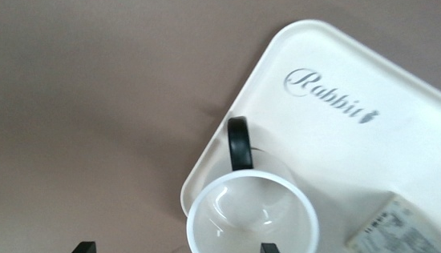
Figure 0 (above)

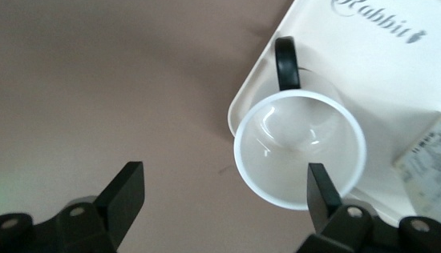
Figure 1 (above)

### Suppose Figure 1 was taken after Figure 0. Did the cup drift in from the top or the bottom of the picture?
the bottom

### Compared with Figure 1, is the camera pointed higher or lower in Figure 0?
higher

